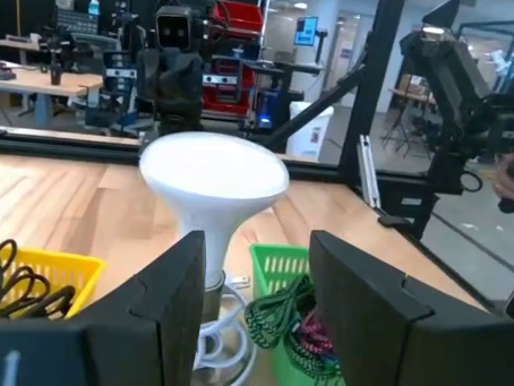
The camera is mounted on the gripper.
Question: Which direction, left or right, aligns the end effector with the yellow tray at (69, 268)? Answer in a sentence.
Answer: I'd say left.

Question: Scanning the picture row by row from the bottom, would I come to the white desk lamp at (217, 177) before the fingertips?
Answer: No.

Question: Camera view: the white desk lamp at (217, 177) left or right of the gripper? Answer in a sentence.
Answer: Pretty sure it's left.

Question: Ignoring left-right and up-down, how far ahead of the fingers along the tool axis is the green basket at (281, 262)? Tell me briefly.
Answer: Estimated 22.4 cm.

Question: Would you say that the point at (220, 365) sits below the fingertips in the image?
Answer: Yes.

